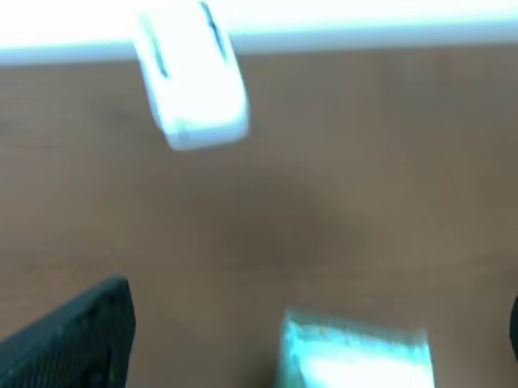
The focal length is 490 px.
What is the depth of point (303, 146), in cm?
51.1
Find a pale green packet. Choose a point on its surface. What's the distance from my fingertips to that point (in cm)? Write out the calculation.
Where the fingertips would meet: pixel (314, 305), depth ~ 9.5 cm
Pale green packet: pixel (354, 361), depth ~ 36.9 cm
Ahead = object depth - fingertip depth = 36.9 - 9.5 = 27.4 cm
Right of the fingertips ~ 2.8 cm
Down from the fingertips ~ 14.0 cm
Total distance = sqrt(ahead**2 + right**2 + down**2) = sqrt(27.4**2 + 2.8**2 + 14.0**2) = 30.9 cm
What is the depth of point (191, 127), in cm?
50.3
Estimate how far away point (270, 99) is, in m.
0.54
